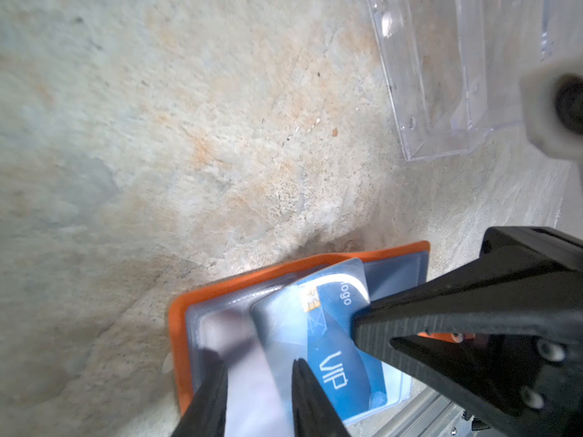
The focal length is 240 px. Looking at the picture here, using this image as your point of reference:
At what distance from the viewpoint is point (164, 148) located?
76 mm

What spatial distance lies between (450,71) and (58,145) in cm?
22.3

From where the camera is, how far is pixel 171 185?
0.258 feet

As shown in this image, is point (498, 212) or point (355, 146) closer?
point (355, 146)

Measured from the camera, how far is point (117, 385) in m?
0.074

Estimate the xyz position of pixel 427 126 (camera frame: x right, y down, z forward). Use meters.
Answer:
(0.088, -0.056, 0.179)

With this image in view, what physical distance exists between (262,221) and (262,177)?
0.018 metres

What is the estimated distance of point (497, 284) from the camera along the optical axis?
0.351ft

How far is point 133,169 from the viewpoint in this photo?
7.1 cm

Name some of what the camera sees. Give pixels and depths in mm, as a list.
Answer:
- orange book-like card holder (178, 341): 83 mm

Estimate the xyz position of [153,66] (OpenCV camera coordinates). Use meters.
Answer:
(-0.042, -0.043, 0.072)

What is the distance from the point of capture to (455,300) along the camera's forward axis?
0.353ft

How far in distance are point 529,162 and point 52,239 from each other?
1.528 ft

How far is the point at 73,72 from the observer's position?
0.059m

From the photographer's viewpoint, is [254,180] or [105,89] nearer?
[105,89]

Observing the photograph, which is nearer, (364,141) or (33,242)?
(33,242)

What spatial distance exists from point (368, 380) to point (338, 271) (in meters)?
0.059

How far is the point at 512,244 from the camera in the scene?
0.430ft
